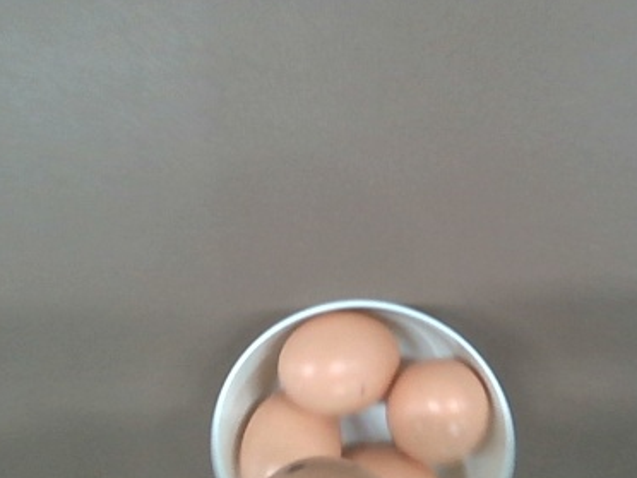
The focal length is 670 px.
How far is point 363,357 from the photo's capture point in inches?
9.81

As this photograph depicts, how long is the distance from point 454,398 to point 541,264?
0.078 metres

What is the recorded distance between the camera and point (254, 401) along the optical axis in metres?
0.269

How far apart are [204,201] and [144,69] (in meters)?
0.060

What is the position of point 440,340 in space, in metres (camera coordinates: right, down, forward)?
(0.050, 0.041, 0.265)

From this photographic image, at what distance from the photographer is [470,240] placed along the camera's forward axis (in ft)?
0.940

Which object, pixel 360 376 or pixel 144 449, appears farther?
pixel 144 449

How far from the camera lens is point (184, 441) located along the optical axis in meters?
0.311

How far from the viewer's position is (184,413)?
309 millimetres

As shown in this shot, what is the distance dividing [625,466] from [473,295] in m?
0.109

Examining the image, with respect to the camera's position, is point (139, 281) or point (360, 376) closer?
point (360, 376)

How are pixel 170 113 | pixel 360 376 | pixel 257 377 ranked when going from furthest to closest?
pixel 170 113 → pixel 257 377 → pixel 360 376

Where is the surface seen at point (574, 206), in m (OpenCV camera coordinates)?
(0.110, -0.014, 0.280)

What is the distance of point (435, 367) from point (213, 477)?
0.128m

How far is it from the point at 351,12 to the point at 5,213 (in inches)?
6.92

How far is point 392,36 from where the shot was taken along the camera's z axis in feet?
0.927

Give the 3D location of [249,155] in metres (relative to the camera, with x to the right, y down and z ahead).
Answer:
(-0.029, -0.035, 0.294)

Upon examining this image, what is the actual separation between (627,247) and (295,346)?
5.92 inches

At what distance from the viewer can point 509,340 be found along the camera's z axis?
28.8cm

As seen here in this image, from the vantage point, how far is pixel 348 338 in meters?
0.250

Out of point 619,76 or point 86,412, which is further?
point 86,412

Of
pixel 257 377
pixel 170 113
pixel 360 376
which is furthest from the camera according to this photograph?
pixel 170 113

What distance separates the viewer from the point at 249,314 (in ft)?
0.987
